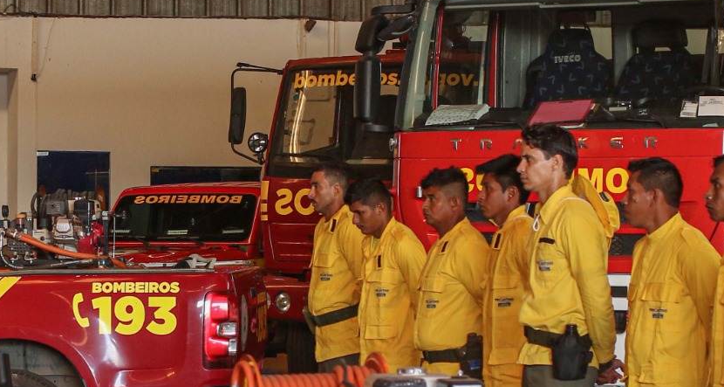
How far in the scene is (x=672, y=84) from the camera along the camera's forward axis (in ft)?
26.3

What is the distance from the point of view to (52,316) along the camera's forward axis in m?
8.25

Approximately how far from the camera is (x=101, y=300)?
8.25m

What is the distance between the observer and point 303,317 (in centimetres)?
1066

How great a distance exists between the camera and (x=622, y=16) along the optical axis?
8.23 m

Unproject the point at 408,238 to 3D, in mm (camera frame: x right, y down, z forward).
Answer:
(253, 243, 7915)

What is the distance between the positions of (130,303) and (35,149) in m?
12.1

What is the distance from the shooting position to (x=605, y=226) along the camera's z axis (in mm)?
7706

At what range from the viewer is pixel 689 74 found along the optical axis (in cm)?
801

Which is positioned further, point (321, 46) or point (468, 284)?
point (321, 46)

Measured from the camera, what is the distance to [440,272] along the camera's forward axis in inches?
284

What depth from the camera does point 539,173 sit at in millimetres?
6421

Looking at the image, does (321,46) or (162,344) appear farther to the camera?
(321,46)

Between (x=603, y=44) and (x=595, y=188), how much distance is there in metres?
0.90

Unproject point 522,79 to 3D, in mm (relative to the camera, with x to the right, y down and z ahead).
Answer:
(917, -656, 8381)

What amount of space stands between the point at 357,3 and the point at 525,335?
14.9 metres

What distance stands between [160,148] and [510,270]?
45.9ft

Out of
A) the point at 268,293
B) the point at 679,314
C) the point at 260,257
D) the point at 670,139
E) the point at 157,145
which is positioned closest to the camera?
the point at 679,314

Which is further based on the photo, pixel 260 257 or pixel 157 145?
pixel 157 145

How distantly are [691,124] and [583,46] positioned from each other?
2.66ft

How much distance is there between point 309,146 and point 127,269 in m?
4.36

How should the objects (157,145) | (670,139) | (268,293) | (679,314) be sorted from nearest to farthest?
(679,314)
(670,139)
(268,293)
(157,145)

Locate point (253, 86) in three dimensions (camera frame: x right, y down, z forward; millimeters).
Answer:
(-1548, -1517, 20585)
